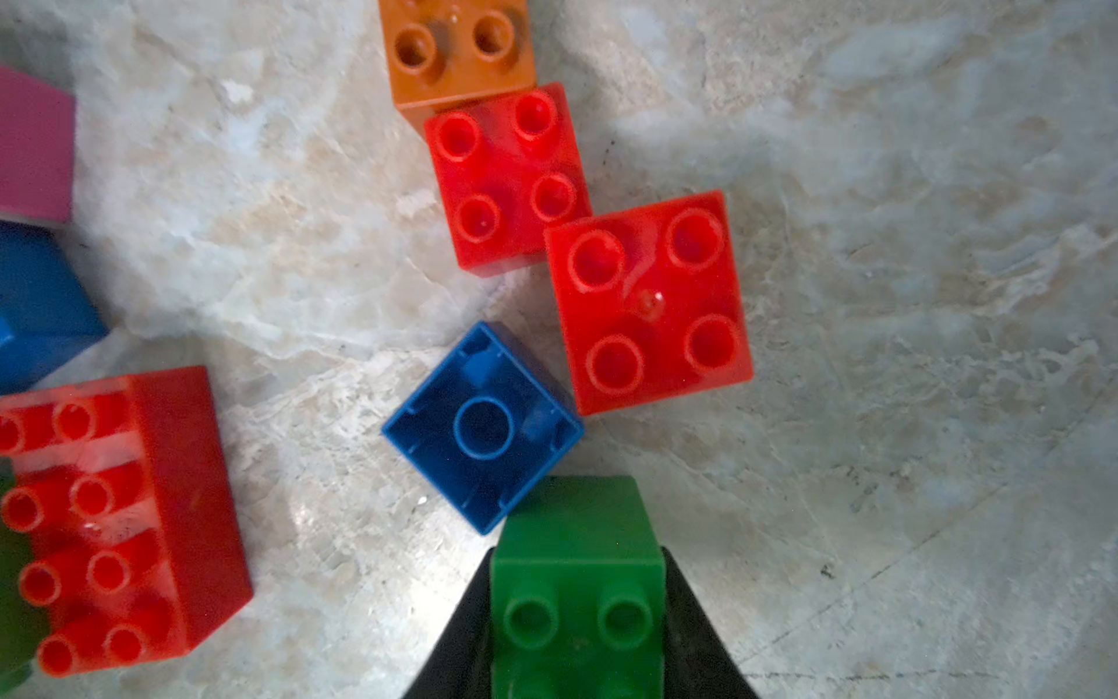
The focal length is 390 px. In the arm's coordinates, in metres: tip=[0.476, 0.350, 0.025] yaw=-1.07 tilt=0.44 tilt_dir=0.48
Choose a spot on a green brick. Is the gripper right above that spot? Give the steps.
Green brick: at (576, 586)
Going straight down, the gripper lands at: (571, 569)
Error right in the picture ~ 0.001 m
Error up in the picture ~ 0.012 m, after correcting for the viewing angle (in raw pixels, the point is below the landing spot)
Picture right, in the arm's axes = (cos(yaw), sin(yaw)) = (cos(-1.07), sin(-1.07)) = (0.480, -0.877)
Picture up, in the arm's axes = (-sin(yaw), cos(yaw)) = (0.877, 0.480)
Move = error right * picture right + error up * picture up = 0.001 * (0.480, -0.877) + 0.012 * (0.877, 0.480) = (0.011, 0.005) m
New position = tip + move = (0.476, 0.350) + (0.011, 0.005) = (0.487, 0.355) m
Distance to move = sqrt(0.011**2 + 0.005**2) = 0.012 m
Lined up (within 0.02 m)? 0.012 < 0.02, so yes
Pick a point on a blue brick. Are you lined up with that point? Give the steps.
Blue brick: at (487, 426)
Going straight down, the gripper lands at: (571, 569)
Error right in the picture ~ -0.019 m
Error up in the picture ~ 0.034 m
Picture right, in the arm's axes = (cos(yaw), sin(yaw)) = (cos(-1.07), sin(-1.07)) = (0.480, -0.877)
Picture up, in the arm's axes = (-sin(yaw), cos(yaw)) = (0.877, 0.480)
Move = error right * picture right + error up * picture up = -0.019 * (0.480, -0.877) + 0.034 * (0.877, 0.480) = (0.021, 0.033) m
New position = tip + move = (0.476, 0.350) + (0.021, 0.033) = (0.497, 0.383) m
Distance to move = sqrt(0.021**2 + 0.033**2) = 0.039 m
Lined up (within 0.02 m)? 0.039 >= 0.02, so no
